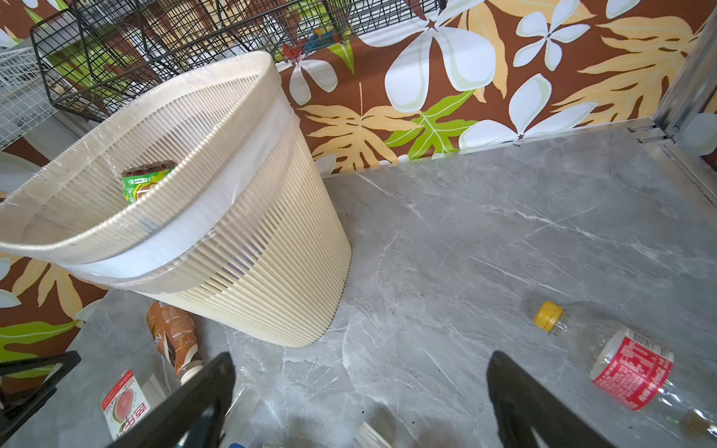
<question>How far away from the fingertips is the beige slatted plastic bin near (230, 243)? No need to be exact.</question>
<answer>Distance is 15 cm.</answer>
